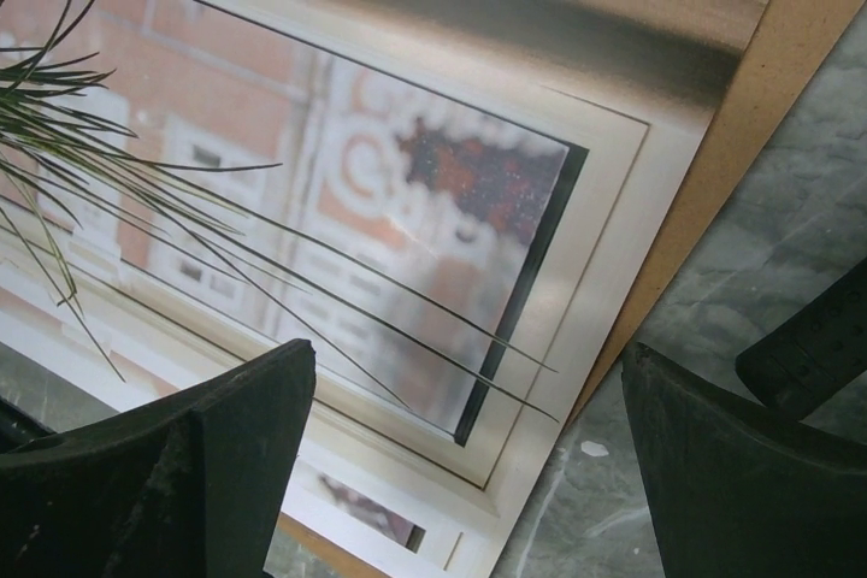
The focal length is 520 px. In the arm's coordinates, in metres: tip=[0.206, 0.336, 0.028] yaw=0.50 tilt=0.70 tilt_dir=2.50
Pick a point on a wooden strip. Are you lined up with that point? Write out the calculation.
Wooden strip: at (801, 27)
Where the gripper would land if lowered vertically: (486, 333)
Error right in the picture ≈ 0.078 m
Error up in the picture ≈ 0.083 m
Picture right, in the arm's axes = (cos(yaw), sin(yaw)) = (cos(0.50), sin(0.50)) = (0.878, 0.479)
Picture up, in the arm's axes = (-sin(yaw), cos(yaw)) = (-0.479, 0.878)
Move = error right · picture right + error up · picture up = 0.078 · (0.878, 0.479) + 0.083 · (-0.479, 0.878) = (0.029, 0.110) m
New position = tip + move = (0.206, 0.336) + (0.029, 0.110) = (0.235, 0.446) m
Length of the move = √(0.029² + 0.110²) = 0.114 m
Lined up (within 0.02 m)? 0.114 ≥ 0.02, so no
